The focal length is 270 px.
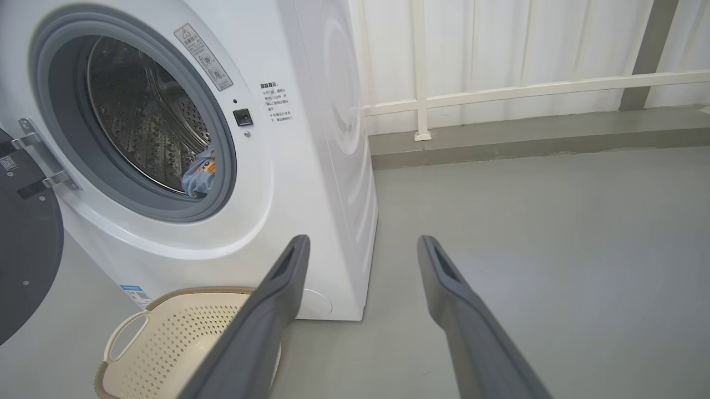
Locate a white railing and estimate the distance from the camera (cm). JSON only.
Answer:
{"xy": [527, 88], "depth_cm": 101.5}

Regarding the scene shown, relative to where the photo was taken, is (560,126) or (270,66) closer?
(270,66)

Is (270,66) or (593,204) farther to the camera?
(593,204)

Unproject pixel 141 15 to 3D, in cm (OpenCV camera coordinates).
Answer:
(-25.1, -21.8, 30.5)

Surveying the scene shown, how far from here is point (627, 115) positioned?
105.2 centimetres

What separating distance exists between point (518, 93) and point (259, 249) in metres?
1.09

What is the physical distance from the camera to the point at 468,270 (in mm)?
637

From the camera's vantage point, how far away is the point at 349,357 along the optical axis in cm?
51.3

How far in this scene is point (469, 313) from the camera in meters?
0.07

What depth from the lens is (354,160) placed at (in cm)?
55.2

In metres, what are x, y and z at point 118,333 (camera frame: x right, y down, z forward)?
(-0.436, 0.248, 0.480)

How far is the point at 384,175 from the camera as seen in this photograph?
113.4 centimetres

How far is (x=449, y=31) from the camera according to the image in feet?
3.22

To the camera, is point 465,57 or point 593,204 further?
point 465,57

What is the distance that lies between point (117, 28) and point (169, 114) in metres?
0.41

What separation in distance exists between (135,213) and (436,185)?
2.865 ft

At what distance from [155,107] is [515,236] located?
96.1 centimetres

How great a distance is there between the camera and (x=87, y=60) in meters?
0.40
